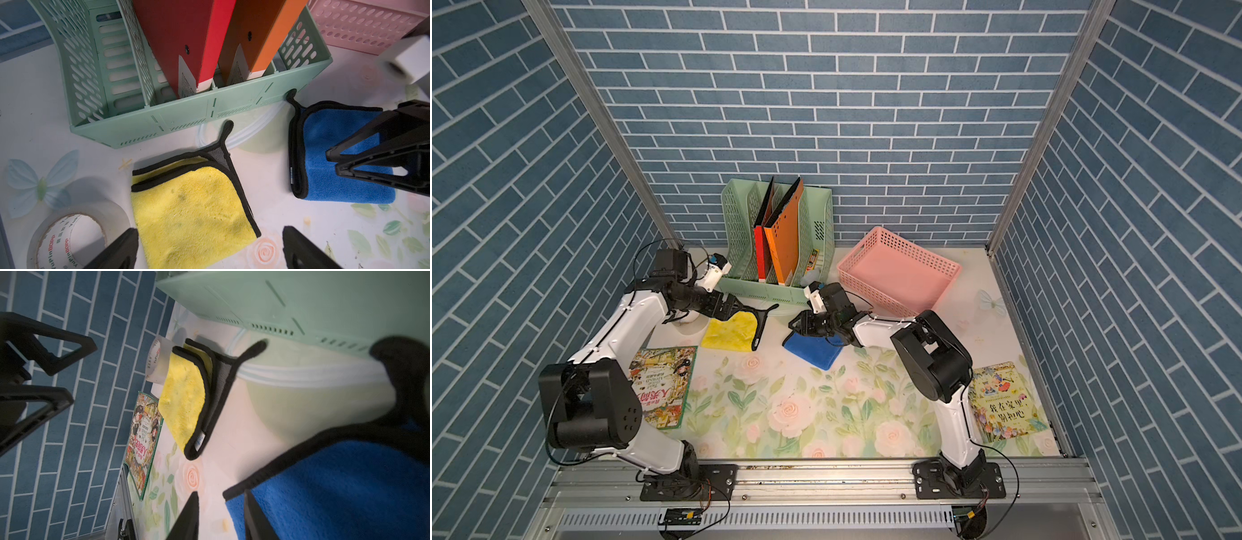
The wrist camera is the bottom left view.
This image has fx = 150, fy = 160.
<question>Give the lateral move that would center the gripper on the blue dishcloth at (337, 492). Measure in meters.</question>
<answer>right 0.069 m</answer>
